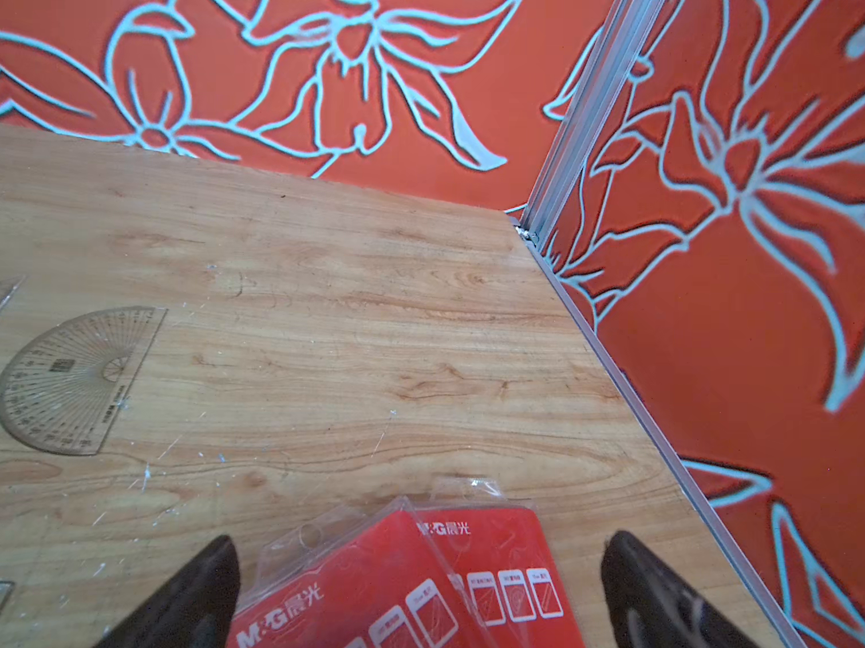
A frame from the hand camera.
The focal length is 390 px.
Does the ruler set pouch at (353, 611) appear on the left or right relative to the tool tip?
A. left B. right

A. left

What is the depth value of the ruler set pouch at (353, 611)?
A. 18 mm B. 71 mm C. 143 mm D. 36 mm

C. 143 mm

